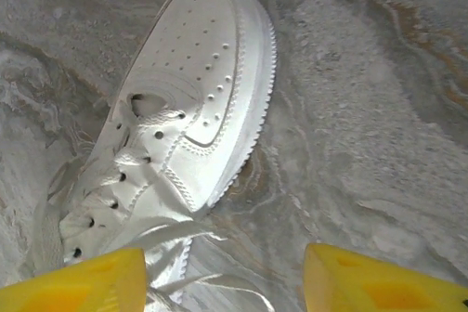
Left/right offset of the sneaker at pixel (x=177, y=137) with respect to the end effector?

2.2 cm left.

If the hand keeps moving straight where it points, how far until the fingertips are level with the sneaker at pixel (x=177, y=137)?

Approximately 8.7 cm.

